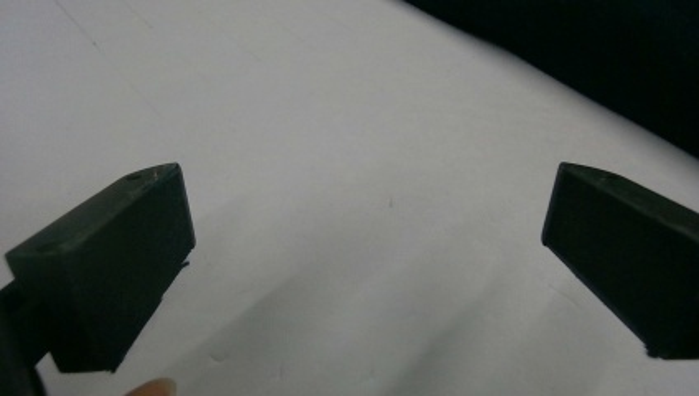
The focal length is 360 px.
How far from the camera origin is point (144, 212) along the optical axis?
6.6cm

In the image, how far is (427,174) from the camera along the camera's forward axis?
146 millimetres

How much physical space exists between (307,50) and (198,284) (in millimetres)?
137

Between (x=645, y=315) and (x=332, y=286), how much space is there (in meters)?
0.08

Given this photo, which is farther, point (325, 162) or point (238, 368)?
point (325, 162)

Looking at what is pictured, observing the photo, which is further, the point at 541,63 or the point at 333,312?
the point at 541,63

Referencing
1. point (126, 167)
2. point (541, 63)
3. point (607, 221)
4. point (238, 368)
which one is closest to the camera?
point (607, 221)

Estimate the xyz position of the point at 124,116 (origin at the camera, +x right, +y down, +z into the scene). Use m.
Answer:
(-0.097, -0.035, 0.154)

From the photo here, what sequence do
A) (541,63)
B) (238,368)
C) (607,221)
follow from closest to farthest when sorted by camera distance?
(607,221) → (238,368) → (541,63)

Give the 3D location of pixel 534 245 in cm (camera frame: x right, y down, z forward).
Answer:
(6.8, 1.7, 12.9)

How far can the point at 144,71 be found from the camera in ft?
0.57

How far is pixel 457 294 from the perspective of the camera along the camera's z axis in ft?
0.38

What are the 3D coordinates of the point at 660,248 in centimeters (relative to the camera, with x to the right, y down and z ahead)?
(5.4, 0.9, 6.2)

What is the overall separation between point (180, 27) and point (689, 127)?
270mm

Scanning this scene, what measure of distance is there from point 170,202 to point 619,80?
0.745 feet

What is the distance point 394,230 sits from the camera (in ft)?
0.42

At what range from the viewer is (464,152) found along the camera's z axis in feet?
0.51

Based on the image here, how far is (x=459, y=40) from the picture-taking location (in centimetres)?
21.0

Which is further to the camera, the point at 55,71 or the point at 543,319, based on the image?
the point at 55,71

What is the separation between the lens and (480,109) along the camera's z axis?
0.17 metres

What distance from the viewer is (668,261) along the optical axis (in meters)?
0.06

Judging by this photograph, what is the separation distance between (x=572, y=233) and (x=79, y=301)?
0.09 meters

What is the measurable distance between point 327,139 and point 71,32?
0.16m
